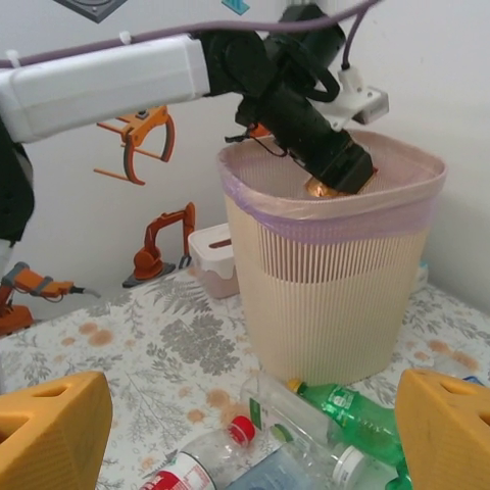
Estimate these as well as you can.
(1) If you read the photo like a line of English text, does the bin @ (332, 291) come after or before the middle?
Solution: After
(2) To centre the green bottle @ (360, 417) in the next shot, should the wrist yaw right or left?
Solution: Right
